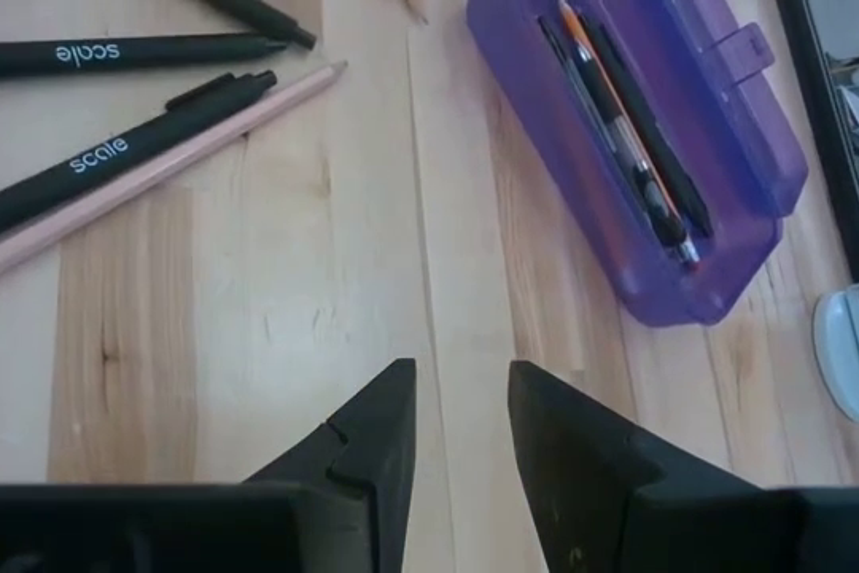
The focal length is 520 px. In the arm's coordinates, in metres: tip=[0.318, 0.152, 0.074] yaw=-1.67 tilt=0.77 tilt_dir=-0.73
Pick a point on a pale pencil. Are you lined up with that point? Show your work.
Pale pencil: pixel (128, 175)
Going straight down, the gripper lands at: (316, 393)
Offset right in the picture ≈ -0.069 m
Offset up in the picture ≈ 0.068 m
Picture right, in the arm's axes = (cos(yaw), sin(yaw)) = (cos(-1.67), sin(-1.67)) = (-0.099, -0.995)
Picture up, in the arm's axes = (-sin(yaw), cos(yaw)) = (0.995, -0.099)
Move = offset right · picture right + offset up · picture up = -0.069 · (-0.099, -0.995) + 0.068 · (0.995, -0.099) = (0.074, 0.062) m
Goal = tip + move = (0.318, 0.152) + (0.074, 0.062) = (0.392, 0.214) m
Length of the move = √(0.074² + 0.062²) = 0.097 m
Lined up (within 0.02 m)? 0.097 ≥ 0.02, so no
